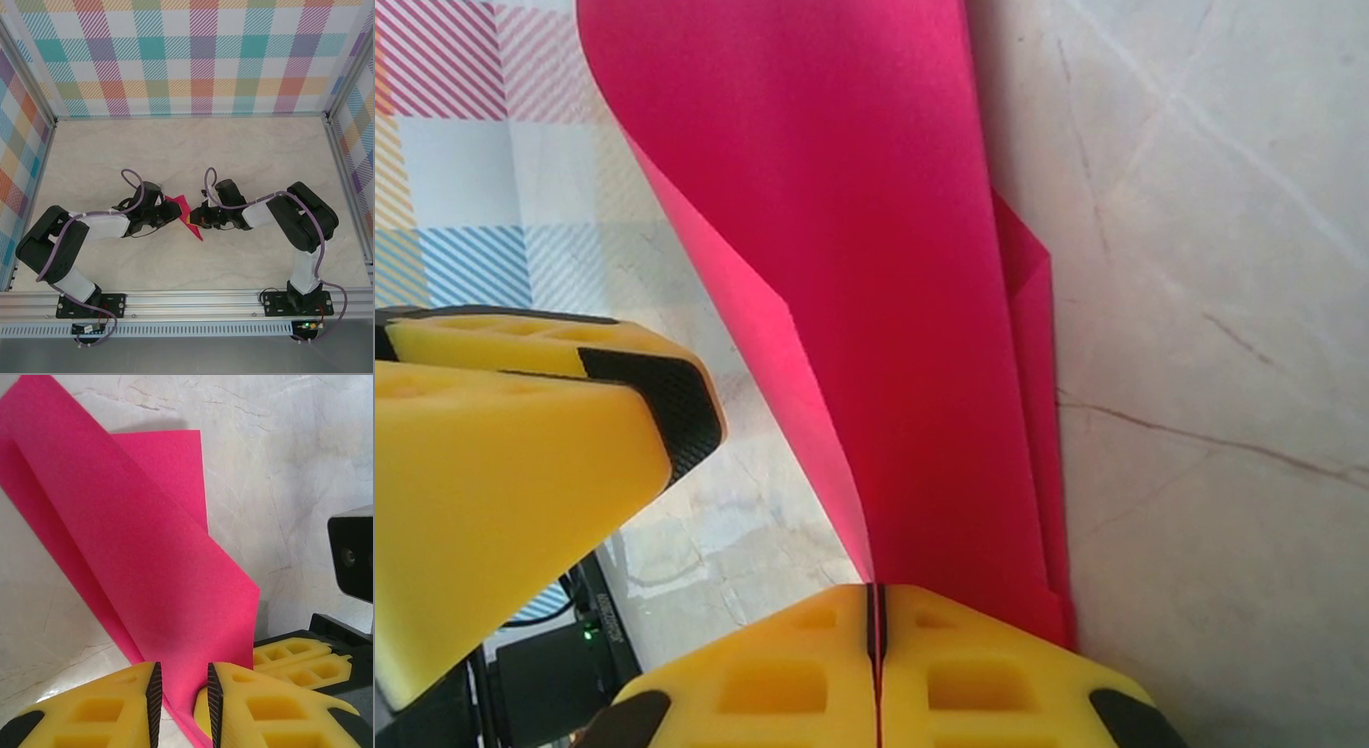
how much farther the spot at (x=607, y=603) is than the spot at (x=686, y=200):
31 cm
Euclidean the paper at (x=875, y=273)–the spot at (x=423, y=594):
6 cm
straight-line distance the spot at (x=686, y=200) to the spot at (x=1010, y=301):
6 cm
